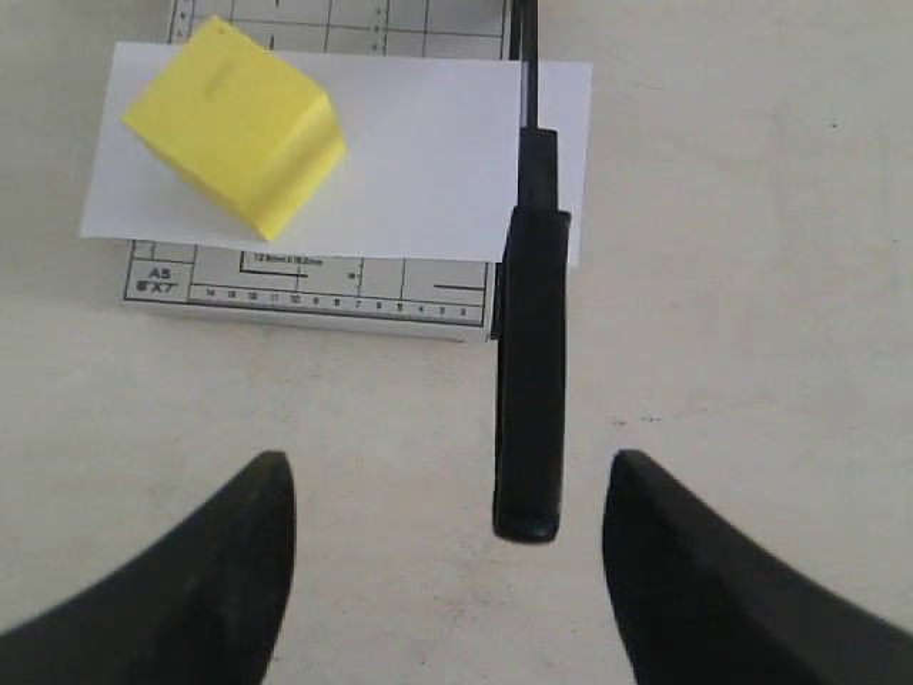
<question>What left/right and up/down correction puts the white paper sheet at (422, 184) dead ahead of the jaws?</question>
<answer>left by 1.2 cm and up by 1.0 cm</answer>
<question>fingertip offset to the yellow cube in gripper frame?</question>
<answer>left by 8.8 cm, up by 4.5 cm and forward by 20.0 cm</answer>
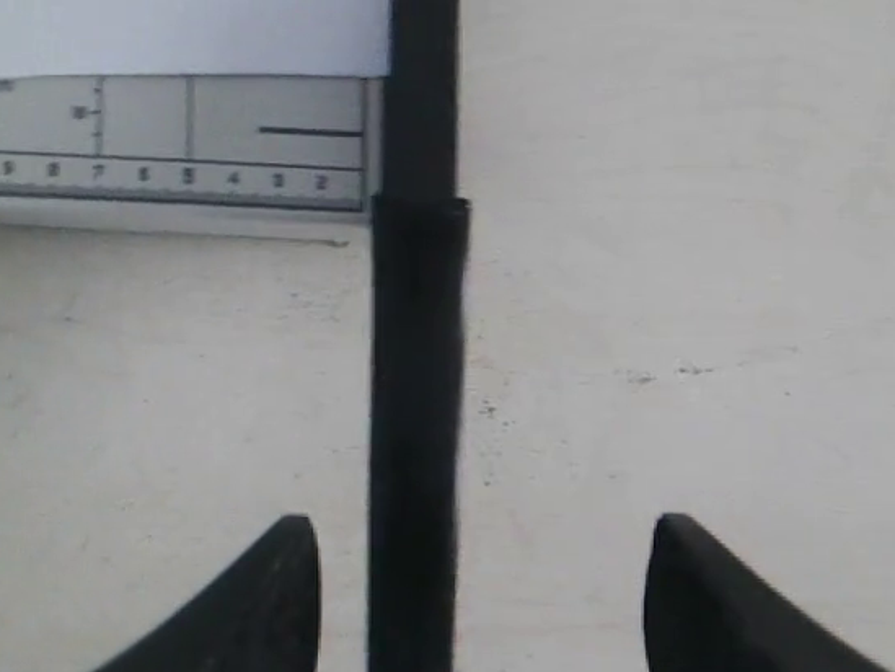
<question>What left/right and up/down correction puts the paper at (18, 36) dead ahead of the jaws?</question>
<answer>left by 10.6 cm and up by 7.6 cm</answer>
